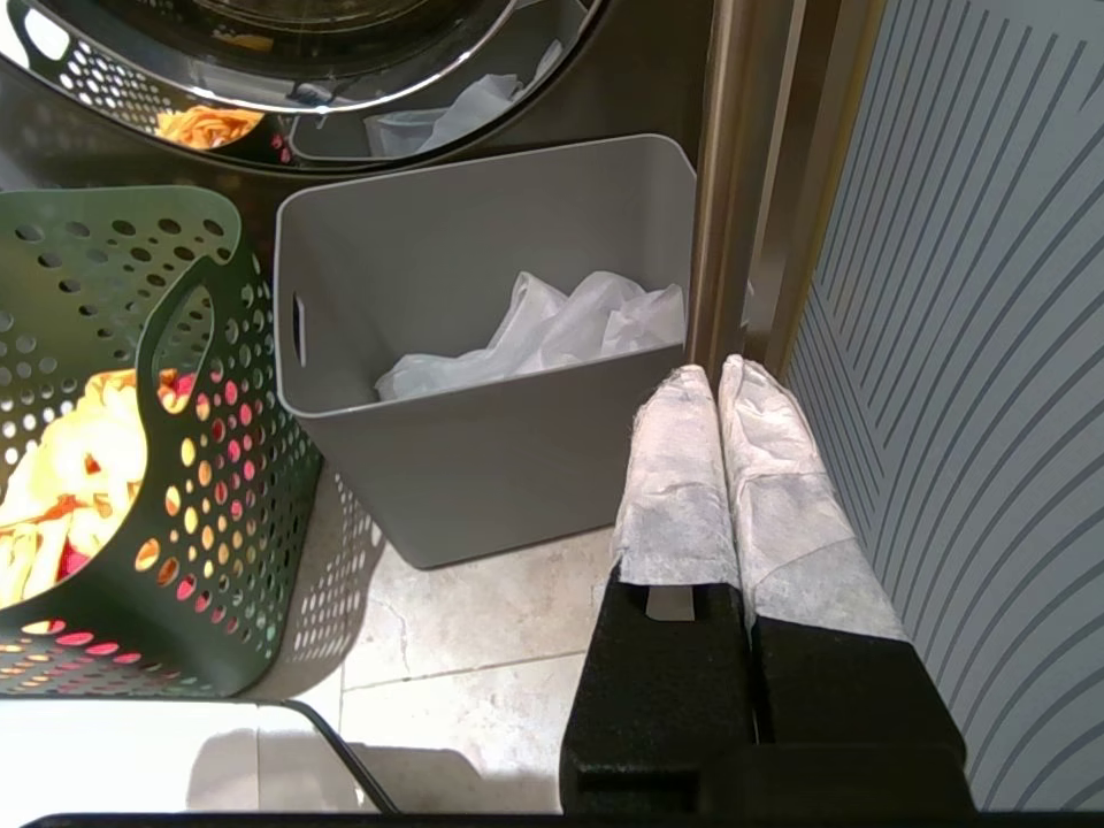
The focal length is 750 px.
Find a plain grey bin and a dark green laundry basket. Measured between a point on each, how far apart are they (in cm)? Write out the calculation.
Plain grey bin: pixel (480, 467), depth ~ 62.0 cm
Dark green laundry basket: pixel (81, 283), depth ~ 69.2 cm
Gap in the image plane ~ 42.9 cm
Depth gap = 69.2 - 62.0 = 7.2 cm
Straight-line distance = sqrt(gap in the image plane**2 + depth gap**2) = sqrt(42.9**2 + 7.2**2) = 43.5 cm
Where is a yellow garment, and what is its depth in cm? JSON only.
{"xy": [76, 478], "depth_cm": 61.1}
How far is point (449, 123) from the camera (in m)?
0.65
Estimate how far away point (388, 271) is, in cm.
73.6
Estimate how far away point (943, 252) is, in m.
0.27
